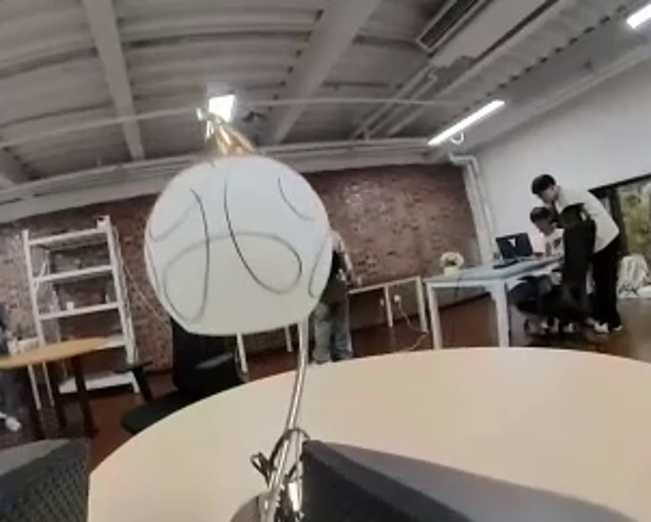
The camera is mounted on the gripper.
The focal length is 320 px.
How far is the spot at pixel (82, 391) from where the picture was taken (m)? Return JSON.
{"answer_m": 1.90}
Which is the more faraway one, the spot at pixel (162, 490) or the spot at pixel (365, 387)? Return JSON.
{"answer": "spot at pixel (365, 387)"}
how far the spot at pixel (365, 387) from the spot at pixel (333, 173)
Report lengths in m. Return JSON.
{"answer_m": 4.65}
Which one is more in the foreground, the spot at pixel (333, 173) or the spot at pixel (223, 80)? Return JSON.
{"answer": "spot at pixel (223, 80)"}
